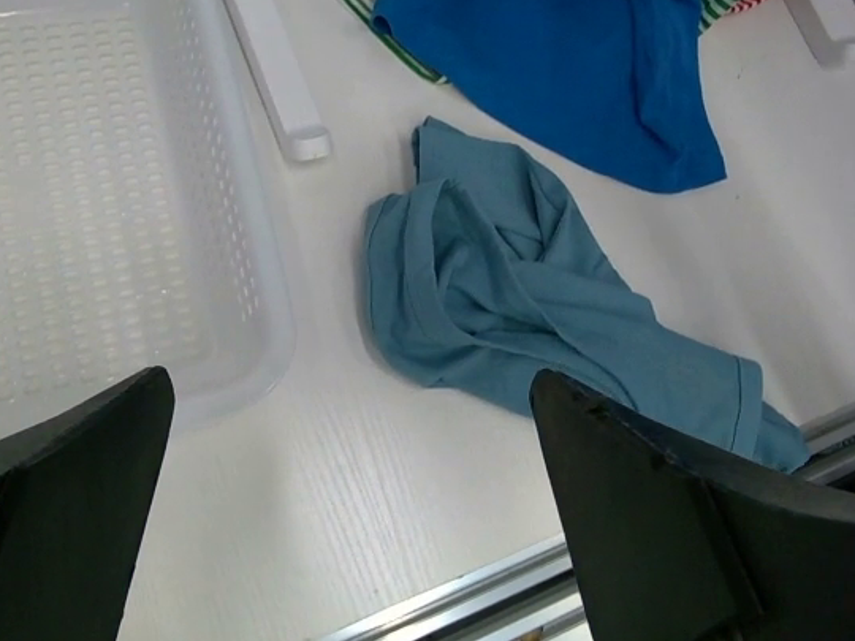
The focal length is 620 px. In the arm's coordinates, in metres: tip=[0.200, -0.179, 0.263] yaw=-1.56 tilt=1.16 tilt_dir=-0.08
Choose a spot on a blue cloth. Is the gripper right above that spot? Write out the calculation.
Blue cloth: pixel (561, 24)
Spot straight below the gripper: (277, 447)
Gap right in the image ~ 0.203 m
Gap up in the image ~ 0.330 m
Image right, in the arm's axes = (cos(yaw), sin(yaw)) = (cos(-1.56), sin(-1.56)) = (0.011, -1.000)
Image up, in the arm's axes = (-sin(yaw), cos(yaw)) = (1.000, 0.011)
Move = gap right * image right + gap up * image up = 0.203 * (0.011, -1.000) + 0.330 * (1.000, 0.011) = (0.332, -0.199) m
New position = tip + move = (0.200, -0.179) + (0.332, -0.199) = (0.532, -0.378) m
Distance to move = sqrt(0.332**2 + (-0.199)**2) = 0.387 m
Lined up (within 0.02 m)? 0.387 >= 0.02, so no
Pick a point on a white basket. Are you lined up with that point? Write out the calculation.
White basket: pixel (65, 235)
Spot straight below the gripper: (277, 447)
Gap right in the image ~ -0.142 m
Gap up in the image ~ 0.128 m
Image right, in the arm's axes = (cos(yaw), sin(yaw)) = (cos(-1.56), sin(-1.56)) = (0.011, -1.000)
Image up, in the arm's axes = (-sin(yaw), cos(yaw)) = (1.000, 0.011)
Move = gap right * image right + gap up * image up = -0.142 * (0.011, -1.000) + 0.128 * (1.000, 0.011) = (0.126, 0.143) m
New position = tip + move = (0.200, -0.179) + (0.126, 0.143) = (0.326, -0.036) m
Distance to move = sqrt(0.126**2 + 0.143**2) = 0.191 m
Lined up (within 0.02 m)? 0.191 >= 0.02, so no
